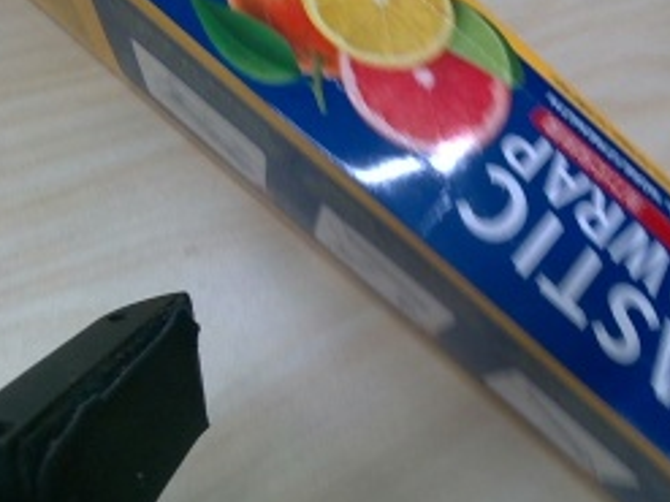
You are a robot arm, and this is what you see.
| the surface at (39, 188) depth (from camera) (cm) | 15.0 |
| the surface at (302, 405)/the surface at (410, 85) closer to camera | surface at (410, 85) |
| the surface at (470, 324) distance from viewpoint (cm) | 11.7 |
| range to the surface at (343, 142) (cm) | 10.9 |
